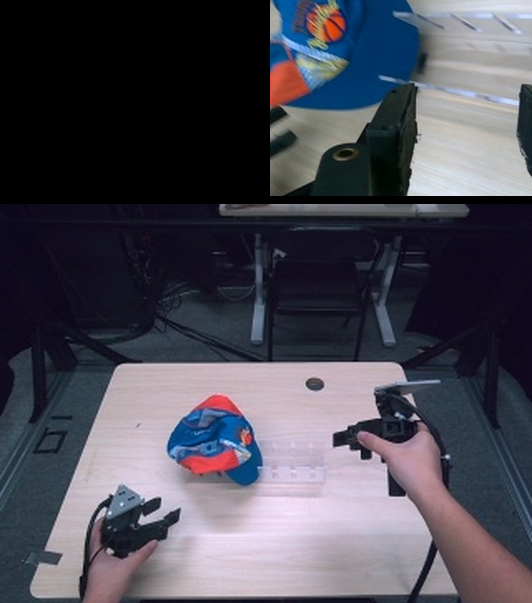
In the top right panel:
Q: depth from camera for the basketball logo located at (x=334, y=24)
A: about 25.3 cm
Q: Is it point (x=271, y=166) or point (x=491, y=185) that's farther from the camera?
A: point (x=271, y=166)
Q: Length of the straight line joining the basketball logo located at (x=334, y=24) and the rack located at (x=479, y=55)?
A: about 14.4 cm
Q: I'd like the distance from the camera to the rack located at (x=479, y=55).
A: about 28.7 cm
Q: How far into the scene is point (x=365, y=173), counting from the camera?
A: about 6.6 cm
